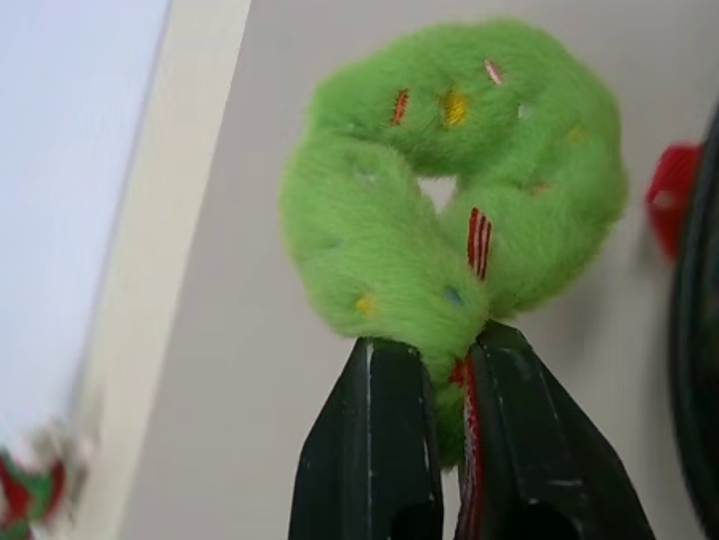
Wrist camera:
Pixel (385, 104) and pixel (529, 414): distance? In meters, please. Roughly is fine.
roughly 0.06m
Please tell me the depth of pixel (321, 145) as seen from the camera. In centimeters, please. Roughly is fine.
roughly 10cm
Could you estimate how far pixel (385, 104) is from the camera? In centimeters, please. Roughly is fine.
roughly 11cm
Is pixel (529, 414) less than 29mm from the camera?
no
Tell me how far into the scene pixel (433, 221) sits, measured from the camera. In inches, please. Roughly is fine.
roughly 4in
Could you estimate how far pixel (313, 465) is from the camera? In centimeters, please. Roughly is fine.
roughly 7cm
